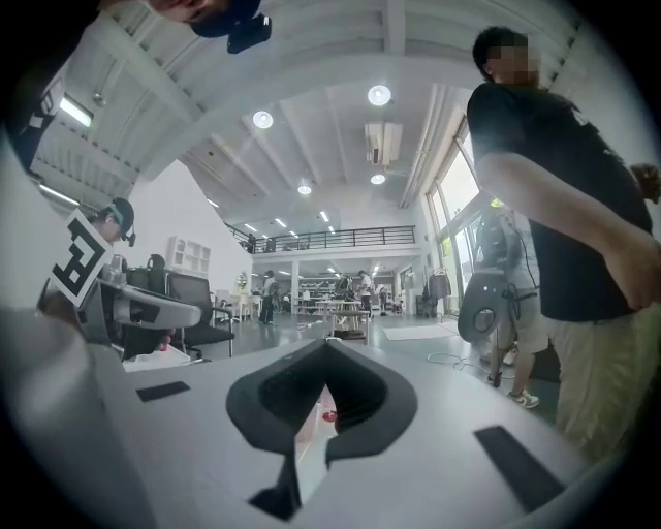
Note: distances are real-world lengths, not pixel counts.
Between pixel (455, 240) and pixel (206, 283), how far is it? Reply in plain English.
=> Straight line: 5.18m.
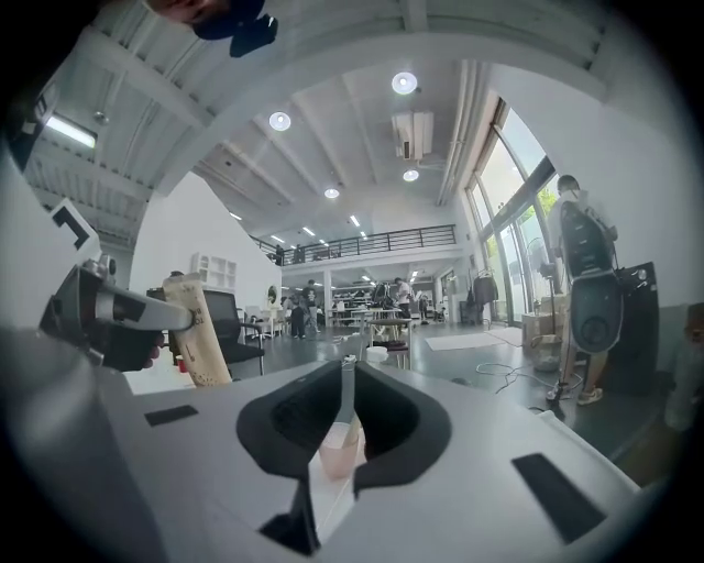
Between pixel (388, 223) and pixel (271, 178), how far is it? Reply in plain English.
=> Straight line: 4.78m.
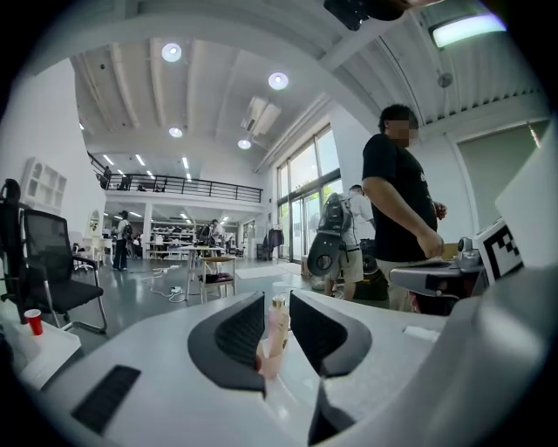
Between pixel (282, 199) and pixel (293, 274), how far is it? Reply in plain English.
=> Straight line: 3.07m.
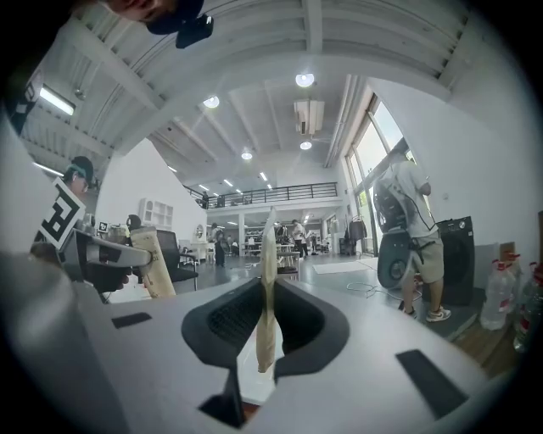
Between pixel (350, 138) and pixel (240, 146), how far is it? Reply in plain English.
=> Straight line: 5.13m.
